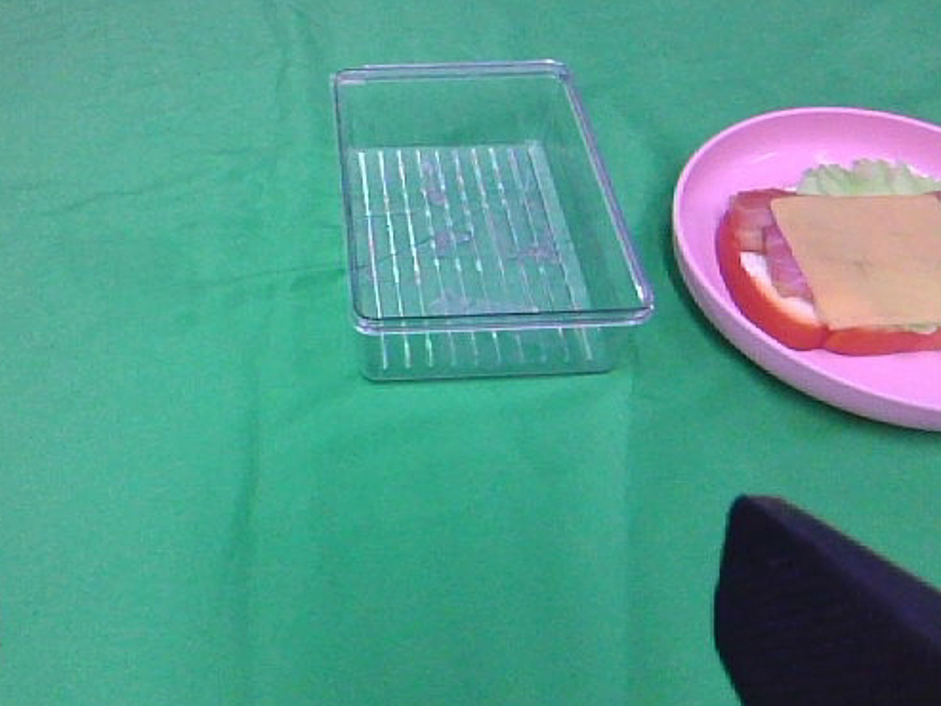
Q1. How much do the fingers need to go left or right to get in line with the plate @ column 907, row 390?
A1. Right 0.261 metres

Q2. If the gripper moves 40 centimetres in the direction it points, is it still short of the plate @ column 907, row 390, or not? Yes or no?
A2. No

